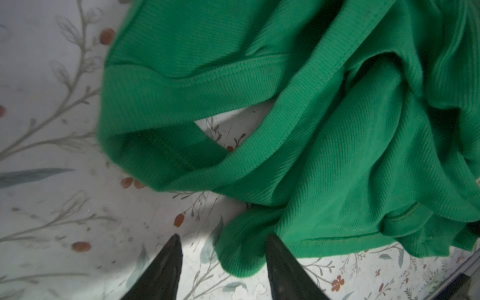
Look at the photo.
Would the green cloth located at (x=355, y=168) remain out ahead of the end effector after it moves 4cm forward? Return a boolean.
False
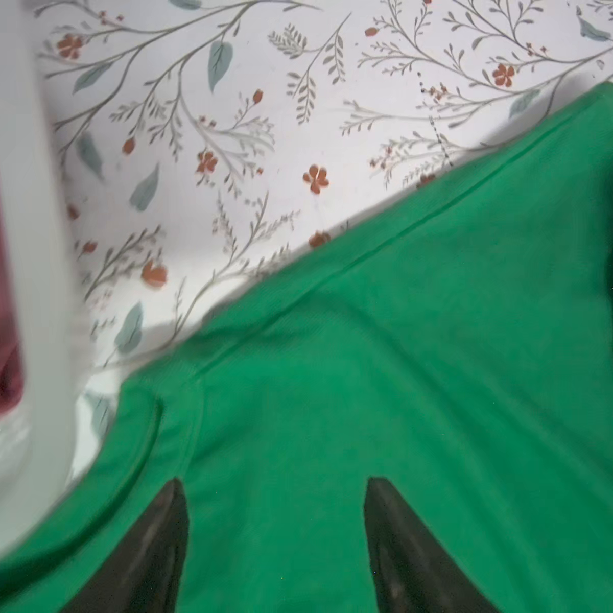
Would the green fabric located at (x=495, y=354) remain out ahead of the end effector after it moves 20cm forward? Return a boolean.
False
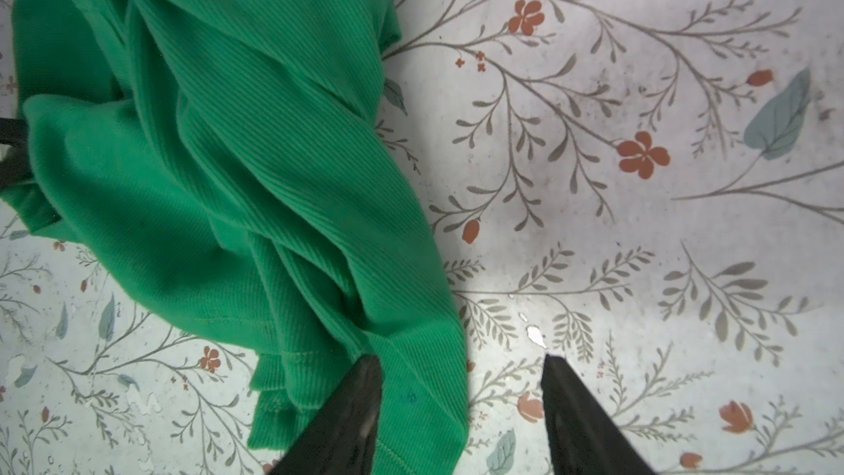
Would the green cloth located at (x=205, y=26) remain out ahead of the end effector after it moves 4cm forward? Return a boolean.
True
